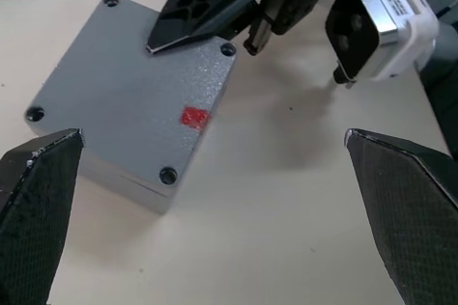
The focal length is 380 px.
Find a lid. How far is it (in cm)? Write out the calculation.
Position in the image: (135, 98)
Edge pixels: (58, 63), (203, 132)
Size in pixels = √((203 - 58)² + (132 - 63)²) = 161 px
Actual size ≈ 7.3 cm
Distance from the camera = focal length × actual size / size in pixels = 380 × 7.3 / 161 = 17.2 cm
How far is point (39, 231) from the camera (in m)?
0.072
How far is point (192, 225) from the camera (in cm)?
20.6
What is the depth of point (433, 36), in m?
0.182
